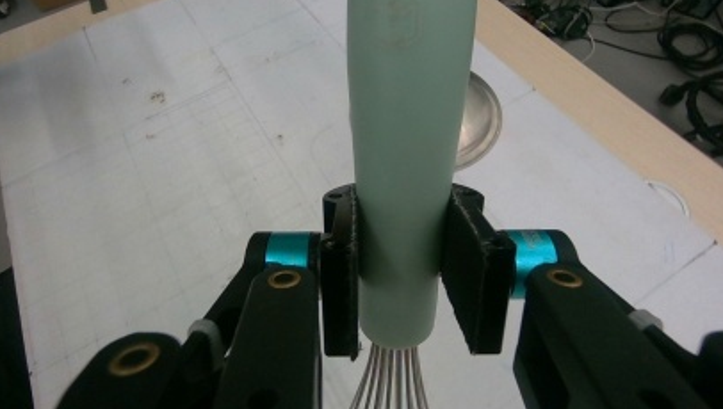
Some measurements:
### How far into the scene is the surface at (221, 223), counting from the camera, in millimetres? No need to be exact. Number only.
338

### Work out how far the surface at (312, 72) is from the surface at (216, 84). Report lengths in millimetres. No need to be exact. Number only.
106

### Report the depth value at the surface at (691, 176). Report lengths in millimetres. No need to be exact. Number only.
329

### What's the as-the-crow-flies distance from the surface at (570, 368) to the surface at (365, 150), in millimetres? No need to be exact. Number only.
55

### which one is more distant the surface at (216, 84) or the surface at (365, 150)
surface at (216, 84)

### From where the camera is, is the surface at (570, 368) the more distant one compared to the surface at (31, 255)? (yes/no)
No

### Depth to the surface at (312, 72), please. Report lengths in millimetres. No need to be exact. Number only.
421

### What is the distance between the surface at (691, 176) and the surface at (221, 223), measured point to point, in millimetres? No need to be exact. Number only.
406

